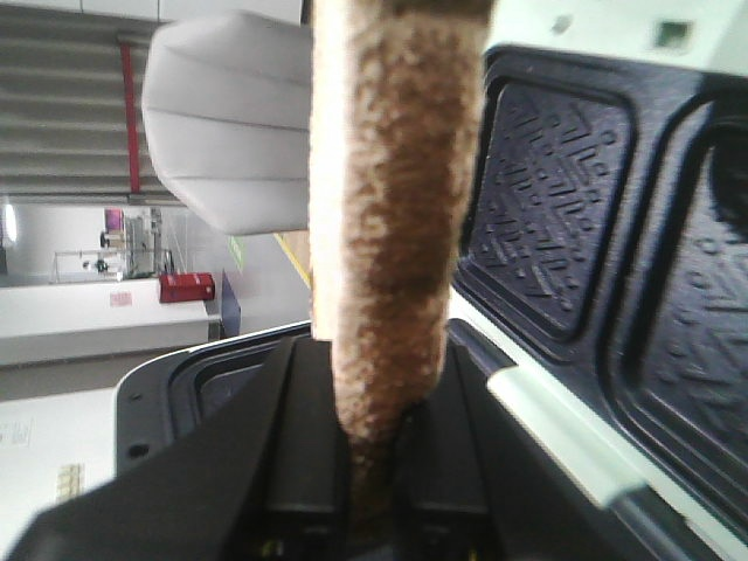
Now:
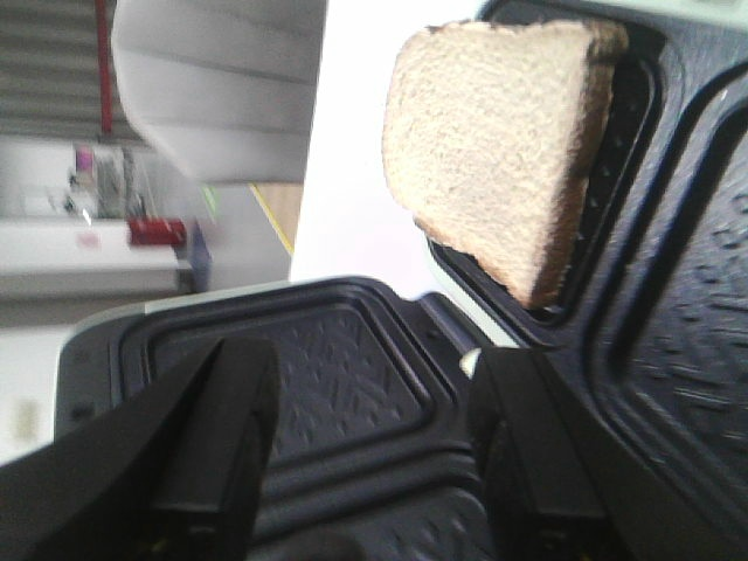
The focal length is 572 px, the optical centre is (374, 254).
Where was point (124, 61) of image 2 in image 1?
[153, 121]
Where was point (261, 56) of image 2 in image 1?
[279, 111]
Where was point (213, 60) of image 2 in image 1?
[235, 118]
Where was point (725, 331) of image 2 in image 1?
[720, 331]
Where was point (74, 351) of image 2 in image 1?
[128, 391]
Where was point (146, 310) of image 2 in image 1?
[190, 350]
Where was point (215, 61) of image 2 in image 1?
[237, 119]
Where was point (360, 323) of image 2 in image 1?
hidden
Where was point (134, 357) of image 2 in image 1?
[183, 394]
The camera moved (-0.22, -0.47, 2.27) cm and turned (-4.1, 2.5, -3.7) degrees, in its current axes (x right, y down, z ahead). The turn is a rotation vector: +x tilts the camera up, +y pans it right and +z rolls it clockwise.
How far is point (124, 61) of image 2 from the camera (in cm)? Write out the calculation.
Match in image 1: (153, 121)
Lens distortion: small
Without the rotation = (153, 121) rotated by (4.1, -2.5, 3.7) degrees = (130, 59)
Shift in x = 130 − 124 = 6 px, too small to triangulate
Depth ≈ 124.6 cm
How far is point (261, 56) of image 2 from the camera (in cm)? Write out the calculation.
Match in image 1: (279, 111)
Lens distortion: small
Without the rotation = (279, 111) rotated by (4.1, -2.5, 3.7) degrees = (262, 58)
Shift in y = 58 − 56 = 2 px, too small to triangulate
Depth ≈ 128.8 cm
